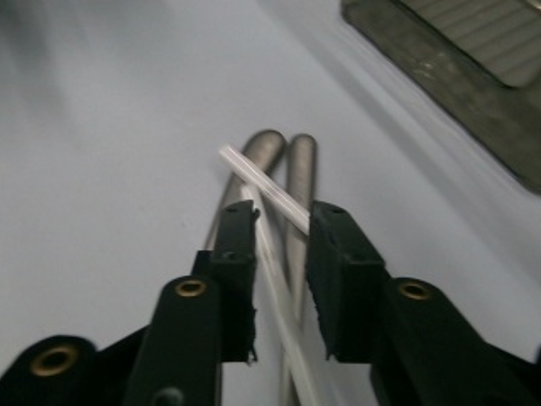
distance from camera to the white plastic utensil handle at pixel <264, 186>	163 millimetres.
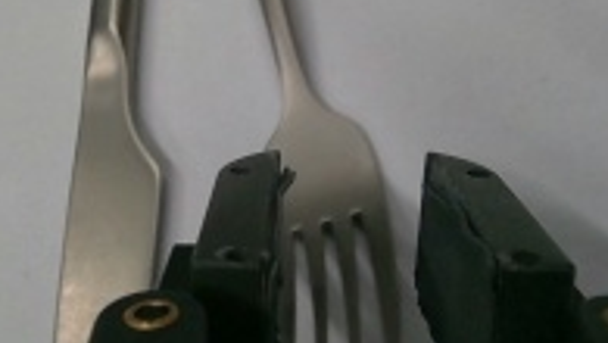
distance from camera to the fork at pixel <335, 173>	132 millimetres.
